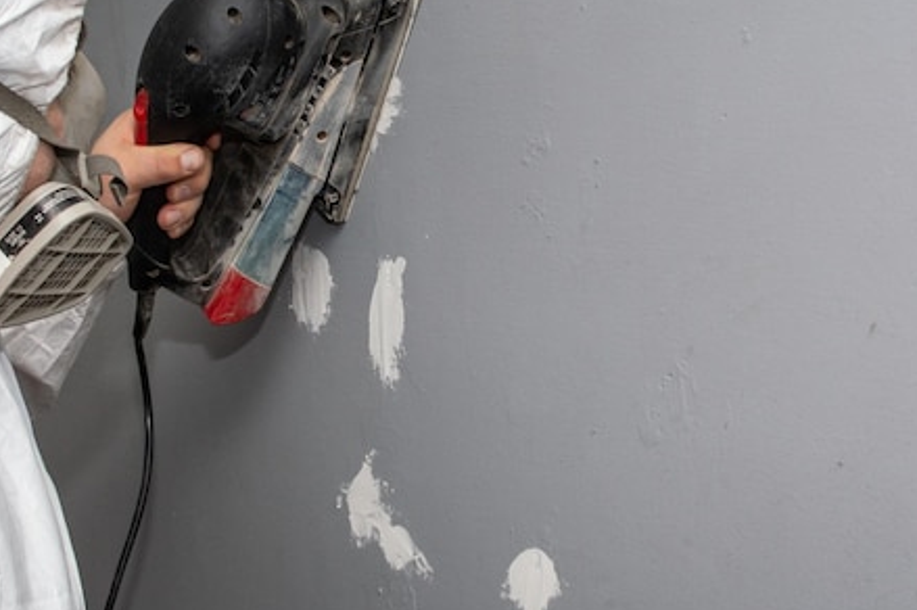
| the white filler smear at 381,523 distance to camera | 122 centimetres |
